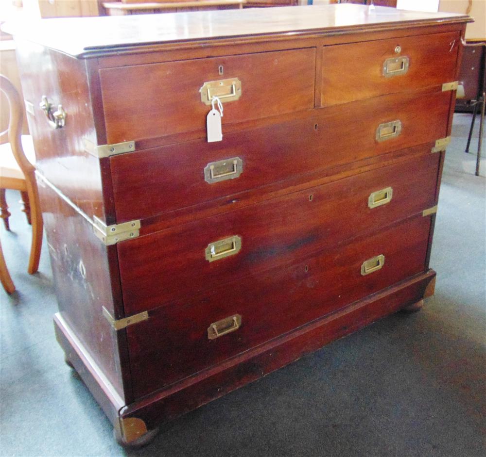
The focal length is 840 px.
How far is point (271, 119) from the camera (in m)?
2.057
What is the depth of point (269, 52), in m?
1.986
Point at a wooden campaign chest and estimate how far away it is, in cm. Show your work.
Location: (237, 201)
Endpoints: (57, 316), (465, 21)
Apparent size = √((465 - 57)² + (316 - 21)²) = 503 px
Physical size ≈ 128.0 cm
Distance = focal length × physical size / apparent size = 840 × 128.0 / 503 = 213.8 cm
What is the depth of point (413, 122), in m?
2.382
